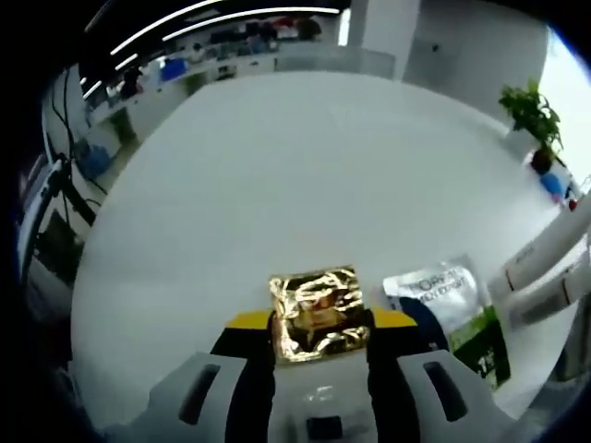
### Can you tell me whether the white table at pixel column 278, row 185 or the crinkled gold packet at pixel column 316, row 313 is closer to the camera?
the crinkled gold packet

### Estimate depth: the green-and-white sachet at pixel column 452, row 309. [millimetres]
about 126 mm

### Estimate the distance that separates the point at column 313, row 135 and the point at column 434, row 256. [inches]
about 9.2 in

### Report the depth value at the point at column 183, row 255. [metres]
about 0.153 m

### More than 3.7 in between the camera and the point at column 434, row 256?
yep

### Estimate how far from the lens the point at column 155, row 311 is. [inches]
about 4.7 in

